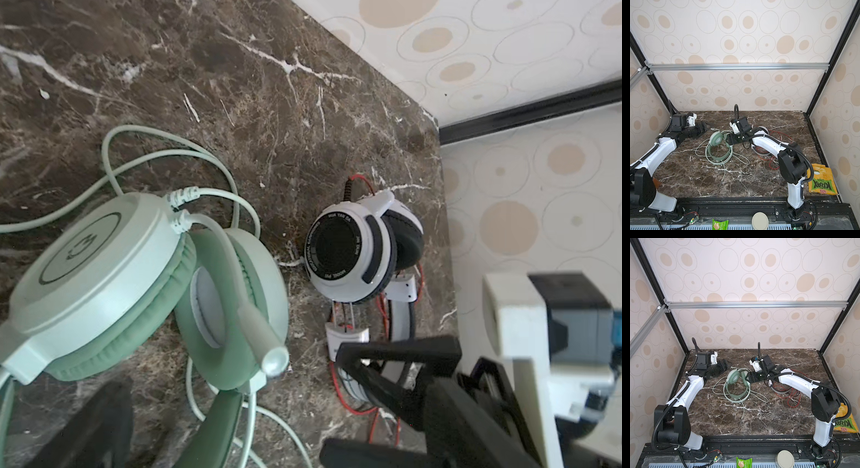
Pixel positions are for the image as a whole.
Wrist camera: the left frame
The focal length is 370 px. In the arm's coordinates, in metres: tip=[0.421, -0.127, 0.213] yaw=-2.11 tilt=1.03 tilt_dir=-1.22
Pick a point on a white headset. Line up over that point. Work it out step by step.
White headset: at (336, 249)
Where the gripper would land: (86, 358)
Offset right in the image ≈ 0.241 m
Offset up in the image ≈ 0.069 m
Image right, in the arm's axes = (cos(yaw), sin(yaw)) = (cos(-2.11), sin(-2.11)) = (-0.513, -0.858)
Image up, in the arm's axes = (-sin(yaw), cos(yaw)) = (0.858, -0.513)
Move = offset right * image right + offset up * image up = 0.241 * (-0.513, -0.858) + 0.069 * (0.858, -0.513) = (-0.064, -0.242) m
Goal = tip + move = (0.421, -0.127) + (-0.064, -0.242) = (0.357, -0.369) m
Length of the move = sqrt((-0.064)^2 + (-0.242)^2) = 0.250 m
Lined up before moving (within 0.02 m)? 0.250 >= 0.02, so no
